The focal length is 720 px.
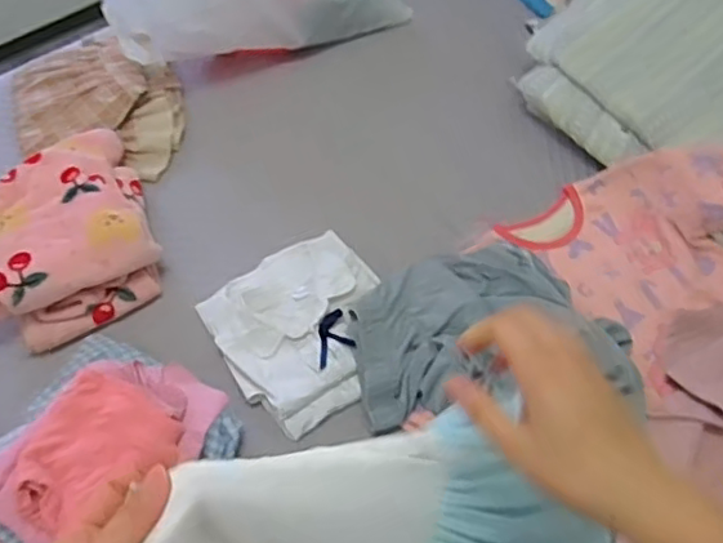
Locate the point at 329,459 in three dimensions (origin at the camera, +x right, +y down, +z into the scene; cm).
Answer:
(-1.9, 11.4, 45.0)

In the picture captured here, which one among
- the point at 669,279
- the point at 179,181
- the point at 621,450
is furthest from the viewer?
the point at 179,181

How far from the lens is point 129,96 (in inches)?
49.02

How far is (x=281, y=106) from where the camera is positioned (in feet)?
4.213

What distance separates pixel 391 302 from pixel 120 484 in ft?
2.076

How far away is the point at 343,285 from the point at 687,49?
24.95 inches

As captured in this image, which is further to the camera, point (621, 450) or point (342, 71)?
point (342, 71)

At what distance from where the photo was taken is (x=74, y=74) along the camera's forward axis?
1.276 meters

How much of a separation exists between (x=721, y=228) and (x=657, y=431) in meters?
0.316

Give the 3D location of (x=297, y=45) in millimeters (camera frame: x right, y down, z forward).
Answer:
(-119, -418, 1305)

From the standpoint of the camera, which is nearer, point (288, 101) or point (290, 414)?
point (290, 414)

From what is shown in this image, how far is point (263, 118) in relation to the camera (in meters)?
1.273

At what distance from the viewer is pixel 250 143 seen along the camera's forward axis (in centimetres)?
125.0

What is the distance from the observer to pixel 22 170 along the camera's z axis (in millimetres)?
1105

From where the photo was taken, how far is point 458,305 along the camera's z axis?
1000 mm

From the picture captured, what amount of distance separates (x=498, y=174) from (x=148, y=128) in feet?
2.000

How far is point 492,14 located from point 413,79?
29.1 cm

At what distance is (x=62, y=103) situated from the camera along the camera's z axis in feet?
4.146

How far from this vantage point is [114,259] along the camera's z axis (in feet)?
3.353

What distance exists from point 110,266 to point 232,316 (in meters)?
0.184

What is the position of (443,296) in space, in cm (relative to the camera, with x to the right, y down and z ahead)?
(11.5, 3.2, 101.1)

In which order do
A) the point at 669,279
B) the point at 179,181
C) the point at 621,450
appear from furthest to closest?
the point at 179,181 > the point at 669,279 > the point at 621,450
